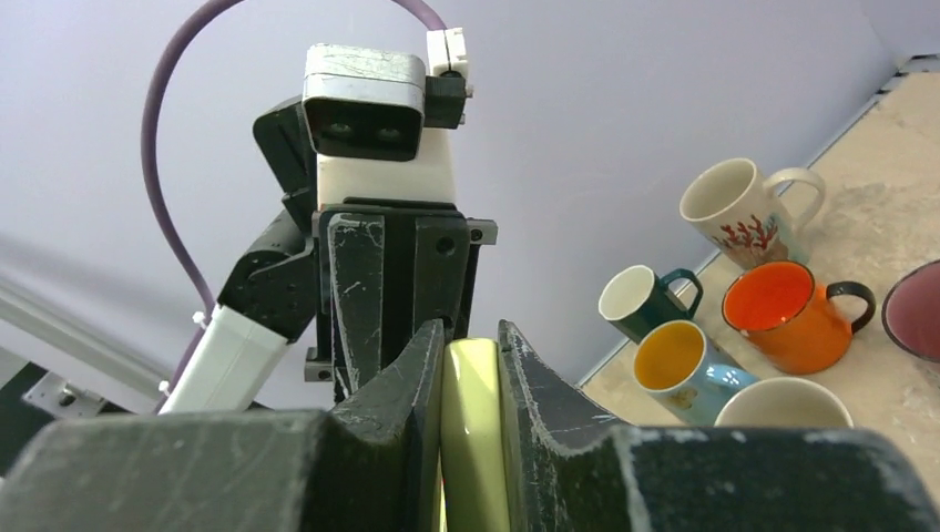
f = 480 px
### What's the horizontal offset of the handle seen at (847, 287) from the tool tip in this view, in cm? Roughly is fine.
right 33 centimetres

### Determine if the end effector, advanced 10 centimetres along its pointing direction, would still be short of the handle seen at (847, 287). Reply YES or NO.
YES

